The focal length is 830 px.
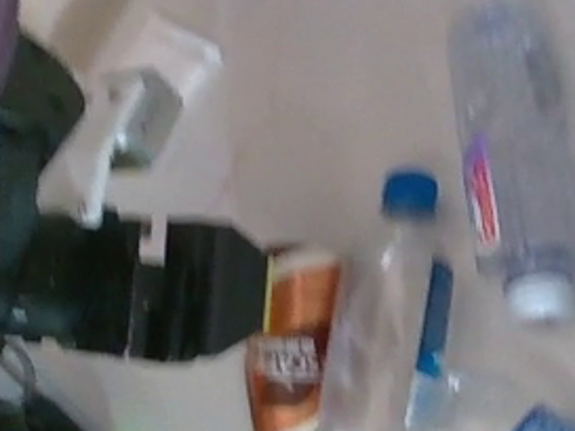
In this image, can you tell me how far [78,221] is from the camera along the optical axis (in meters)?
0.350

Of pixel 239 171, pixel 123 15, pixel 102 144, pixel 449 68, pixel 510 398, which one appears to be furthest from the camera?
pixel 123 15

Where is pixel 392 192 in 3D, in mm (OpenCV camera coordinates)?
(58, -12, 469)

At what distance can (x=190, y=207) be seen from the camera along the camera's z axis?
0.594m

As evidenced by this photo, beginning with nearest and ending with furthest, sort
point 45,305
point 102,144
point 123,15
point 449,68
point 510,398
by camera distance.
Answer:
point 45,305
point 102,144
point 510,398
point 449,68
point 123,15

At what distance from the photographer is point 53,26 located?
0.747 m

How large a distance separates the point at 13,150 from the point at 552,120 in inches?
11.88

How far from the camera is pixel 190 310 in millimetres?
346

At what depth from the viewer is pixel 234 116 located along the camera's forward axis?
0.603 m

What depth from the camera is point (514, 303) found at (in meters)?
0.407

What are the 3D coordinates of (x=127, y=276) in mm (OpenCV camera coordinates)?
(-66, 25, 336)

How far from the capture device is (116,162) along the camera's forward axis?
14.34 inches

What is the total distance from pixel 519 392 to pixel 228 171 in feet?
0.845

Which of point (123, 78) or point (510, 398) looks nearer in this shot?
point (123, 78)

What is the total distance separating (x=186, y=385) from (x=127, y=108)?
0.239 m

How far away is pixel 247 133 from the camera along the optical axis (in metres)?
0.591

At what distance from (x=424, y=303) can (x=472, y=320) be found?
3.9 centimetres

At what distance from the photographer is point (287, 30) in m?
0.607

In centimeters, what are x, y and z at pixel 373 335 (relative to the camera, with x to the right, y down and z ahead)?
(4.4, 6.3, 43.1)

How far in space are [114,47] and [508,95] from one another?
373 millimetres

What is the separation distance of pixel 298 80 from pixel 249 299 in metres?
0.254

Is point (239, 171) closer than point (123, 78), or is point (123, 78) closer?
point (123, 78)

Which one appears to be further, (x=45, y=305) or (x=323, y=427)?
(x=323, y=427)
